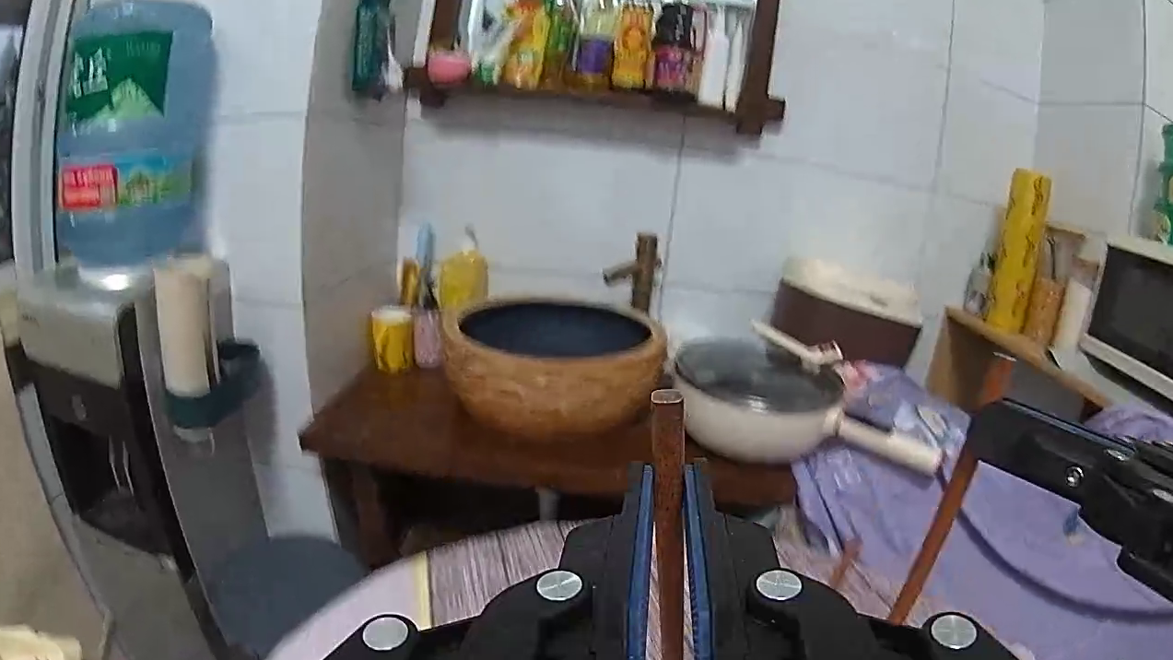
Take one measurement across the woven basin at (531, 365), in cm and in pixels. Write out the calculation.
Real size ≈ 34.2 cm
Edge pixels: (445, 368), (662, 368)
Apparent size = 662 - 445 = 217 px
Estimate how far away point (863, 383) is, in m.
0.953
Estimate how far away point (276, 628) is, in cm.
62.0
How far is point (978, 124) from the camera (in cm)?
114.7
